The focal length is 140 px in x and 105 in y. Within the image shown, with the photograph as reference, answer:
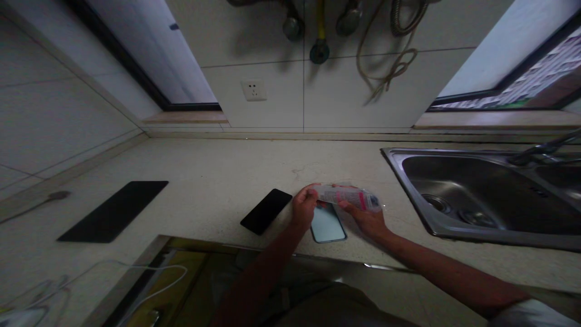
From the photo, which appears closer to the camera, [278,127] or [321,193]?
[321,193]

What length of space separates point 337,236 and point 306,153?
404 mm

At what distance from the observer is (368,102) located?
1.718ft

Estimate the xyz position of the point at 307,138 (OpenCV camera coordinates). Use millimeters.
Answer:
(94, -164, 694)

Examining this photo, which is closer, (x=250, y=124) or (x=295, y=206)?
(x=295, y=206)

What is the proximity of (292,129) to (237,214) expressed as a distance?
51.4cm

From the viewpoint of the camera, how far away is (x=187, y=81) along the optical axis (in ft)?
2.727

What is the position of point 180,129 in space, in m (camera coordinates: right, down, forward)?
(-0.584, -0.251, 0.771)

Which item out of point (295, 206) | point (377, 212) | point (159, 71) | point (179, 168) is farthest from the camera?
point (159, 71)

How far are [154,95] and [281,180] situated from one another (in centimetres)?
98.6

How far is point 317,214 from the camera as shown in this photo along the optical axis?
0.389 metres

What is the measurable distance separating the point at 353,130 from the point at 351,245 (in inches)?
21.95

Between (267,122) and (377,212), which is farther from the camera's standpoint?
(267,122)

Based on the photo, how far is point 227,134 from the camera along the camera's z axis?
74.2 centimetres

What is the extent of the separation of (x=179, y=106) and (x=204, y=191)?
788 millimetres

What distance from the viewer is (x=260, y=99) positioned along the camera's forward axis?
56.8 centimetres

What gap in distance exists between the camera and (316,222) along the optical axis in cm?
36.9

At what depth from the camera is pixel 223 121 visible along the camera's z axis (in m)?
0.701

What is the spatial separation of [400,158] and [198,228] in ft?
2.522

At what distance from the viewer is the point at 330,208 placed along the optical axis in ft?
1.272

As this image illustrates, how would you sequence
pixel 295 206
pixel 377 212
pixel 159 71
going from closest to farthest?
pixel 377 212
pixel 295 206
pixel 159 71

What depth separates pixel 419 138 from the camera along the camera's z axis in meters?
0.609

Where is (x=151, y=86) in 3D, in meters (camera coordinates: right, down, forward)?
(-0.750, -0.564, 0.774)
